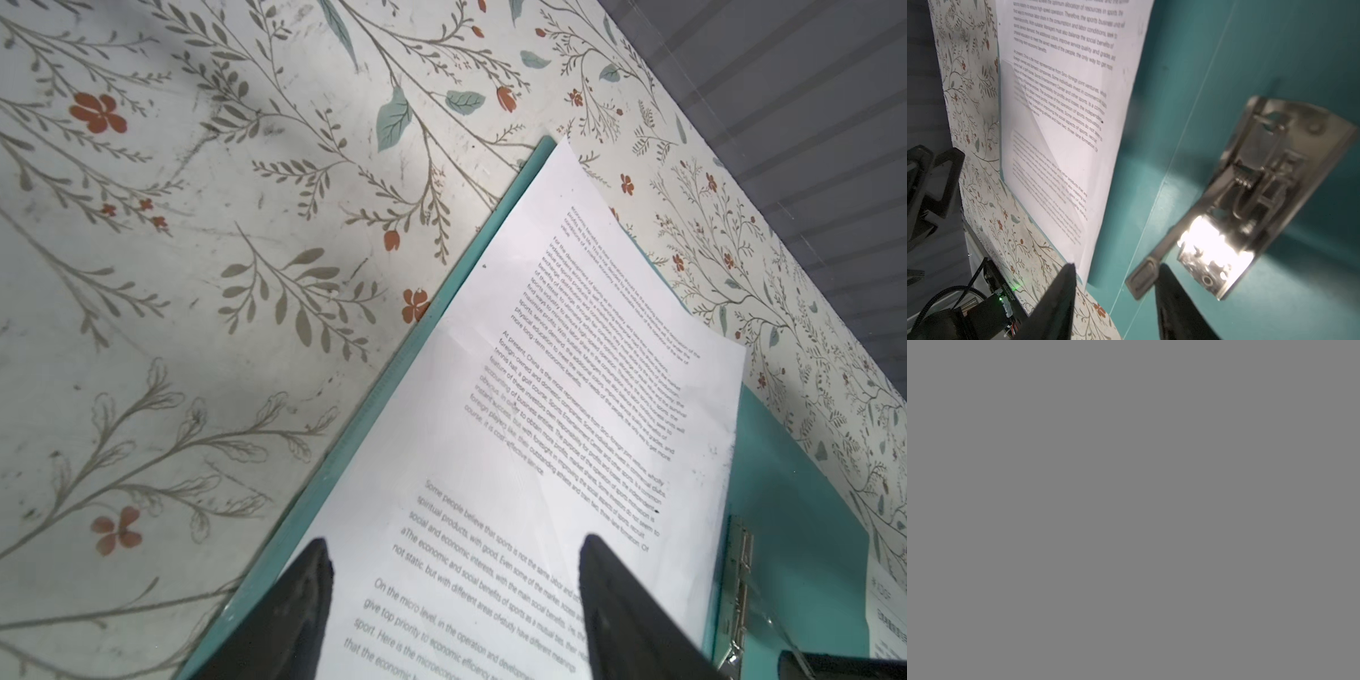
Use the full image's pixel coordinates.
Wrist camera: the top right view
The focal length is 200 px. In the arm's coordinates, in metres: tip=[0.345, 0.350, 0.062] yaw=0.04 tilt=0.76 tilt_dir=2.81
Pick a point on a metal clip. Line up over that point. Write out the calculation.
Metal clip: pixel (1259, 177)
Going straight down, the gripper lands at: (1163, 230)
Error right in the image ≈ 0.047 m
Error up in the image ≈ 0.043 m
Image right, in the arm's axes = (cos(yaw), sin(yaw)) = (cos(0.04), sin(0.04)) = (0.999, 0.040)
Image up, in the arm's axes = (-sin(yaw), cos(yaw)) = (-0.040, 0.999)
Move = error right · image right + error up · image up = 0.047 · (0.999, 0.040) + 0.043 · (-0.040, 0.999) = (0.045, 0.045) m
Goal = tip + move = (0.345, 0.350) + (0.045, 0.045) = (0.390, 0.395) m
Distance to move = √(0.045² + 0.045²) = 0.064 m
Lined up already (within 0.02 m)? 0.064 ≥ 0.02, so no
